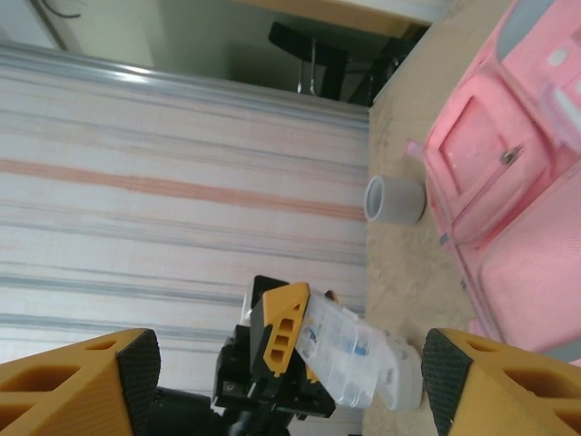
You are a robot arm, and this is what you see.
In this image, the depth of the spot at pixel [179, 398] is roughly 31 centimeters.
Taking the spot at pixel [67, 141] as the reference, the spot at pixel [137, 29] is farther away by 210 centimeters.
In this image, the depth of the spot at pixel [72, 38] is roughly 295 centimeters.
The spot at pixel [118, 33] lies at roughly 290 centimeters from the camera.
